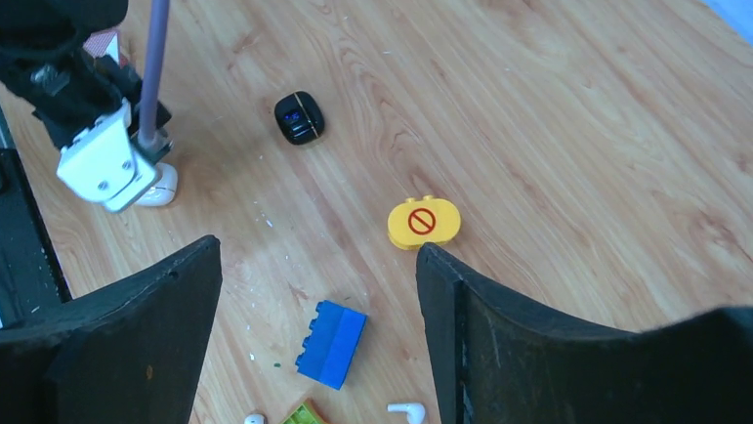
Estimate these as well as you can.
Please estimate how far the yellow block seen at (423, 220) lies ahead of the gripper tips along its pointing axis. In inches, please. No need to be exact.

5 in

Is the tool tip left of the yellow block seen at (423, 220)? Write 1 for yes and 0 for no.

1

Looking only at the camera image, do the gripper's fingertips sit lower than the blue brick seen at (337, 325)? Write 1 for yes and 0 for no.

0

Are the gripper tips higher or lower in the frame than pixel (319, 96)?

lower

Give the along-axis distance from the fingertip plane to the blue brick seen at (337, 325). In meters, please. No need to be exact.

0.06 m

